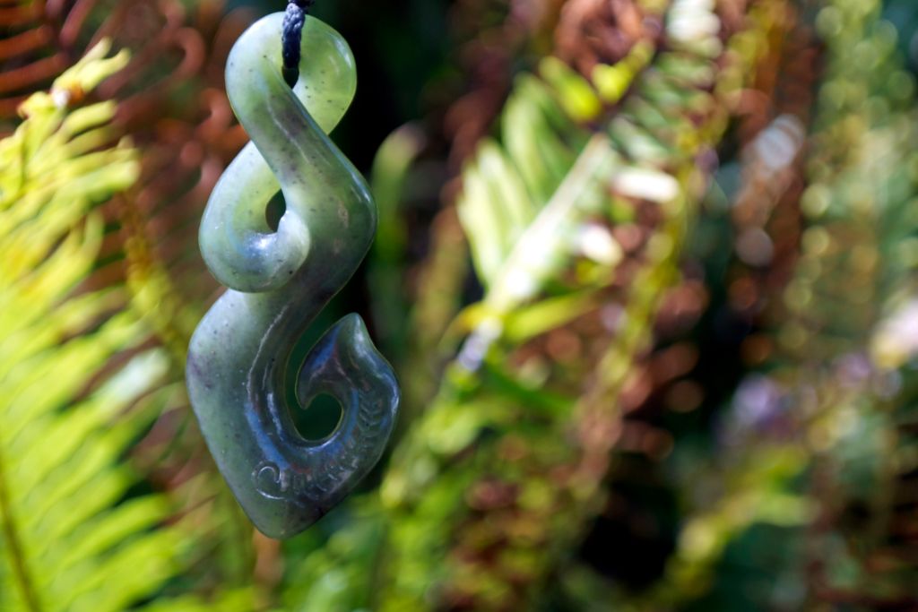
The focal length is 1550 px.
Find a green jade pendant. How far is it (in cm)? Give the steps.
Position in the image: (290, 288)
Edges: (278, 12), (290, 534)
Apparent span = sqrt((290 - 278)^2 + (534 - 12)^2) = 522 px
Real span: about 6.9 cm
Depth = focal length * real span / apparent span = 1550 * 6.9 / 522 = 20.5 cm
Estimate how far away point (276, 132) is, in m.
0.191
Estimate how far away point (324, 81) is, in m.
0.201
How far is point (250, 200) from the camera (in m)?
0.201
